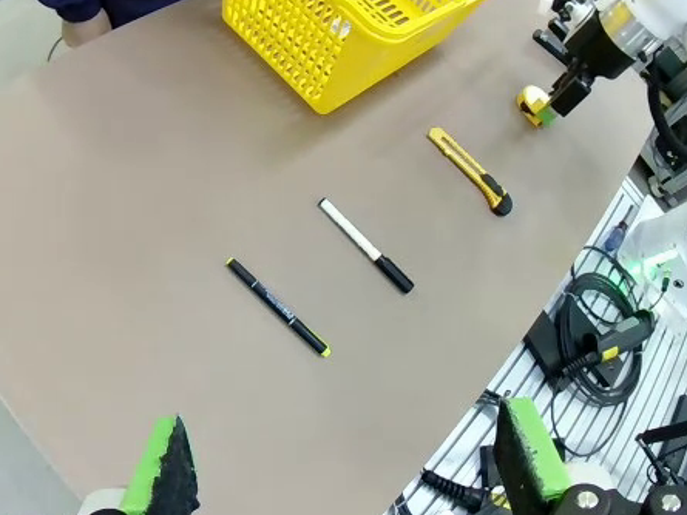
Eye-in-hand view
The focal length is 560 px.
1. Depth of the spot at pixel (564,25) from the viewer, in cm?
I'd say 85.0 cm.
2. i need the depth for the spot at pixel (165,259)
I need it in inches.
Approximately 20.4 in.
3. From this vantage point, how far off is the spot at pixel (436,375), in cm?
Maybe 58.2 cm.
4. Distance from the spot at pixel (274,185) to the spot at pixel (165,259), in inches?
roughly 5.7 in
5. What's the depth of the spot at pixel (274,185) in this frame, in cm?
The depth is 59.3 cm.
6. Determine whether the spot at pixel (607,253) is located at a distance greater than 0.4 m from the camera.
Yes
